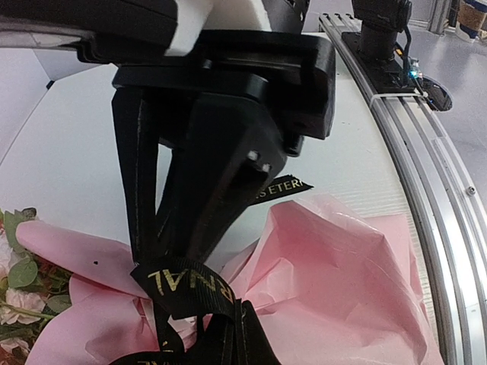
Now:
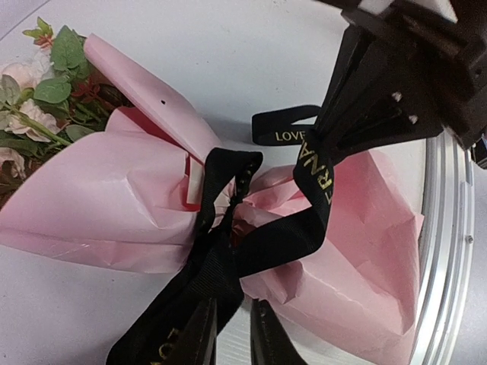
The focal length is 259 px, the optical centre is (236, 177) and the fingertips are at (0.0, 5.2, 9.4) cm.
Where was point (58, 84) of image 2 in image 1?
[24, 265]
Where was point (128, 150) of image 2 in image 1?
[81, 323]
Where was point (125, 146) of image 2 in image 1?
[78, 320]
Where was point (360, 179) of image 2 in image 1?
[307, 233]
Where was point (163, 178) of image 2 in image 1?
[121, 330]
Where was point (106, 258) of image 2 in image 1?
out of view
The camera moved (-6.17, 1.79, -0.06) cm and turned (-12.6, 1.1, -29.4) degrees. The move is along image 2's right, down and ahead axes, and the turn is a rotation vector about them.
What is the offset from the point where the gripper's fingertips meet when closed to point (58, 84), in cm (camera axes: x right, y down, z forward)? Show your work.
Same point in image 1: (24, 265)
Lens distortion: too large to triangulate
Estimated depth ≈ 19.6 cm
Right of the camera ≈ -17.1 cm
Down from the camera ≈ -9.0 cm
From the fingertips = (right, down, depth) - fingertips = (-17.1, -9.0, 19.6) - (0.0, 5.2, 9.4) = (-17.1, -14.2, 10.2) cm
Between the fingers? no
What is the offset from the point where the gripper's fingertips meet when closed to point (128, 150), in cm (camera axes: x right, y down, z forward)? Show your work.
Same point in image 1: (81, 323)
Lens distortion: too large to triangulate
Estimated depth ≈ 12.6 cm
Right of the camera ≈ -5.6 cm
Down from the camera ≈ -1.4 cm
From the fingertips = (right, down, depth) - fingertips = (-5.6, -1.4, 12.6) - (0.0, 5.2, 9.4) = (-5.6, -6.6, 3.2) cm
Between the fingers? no
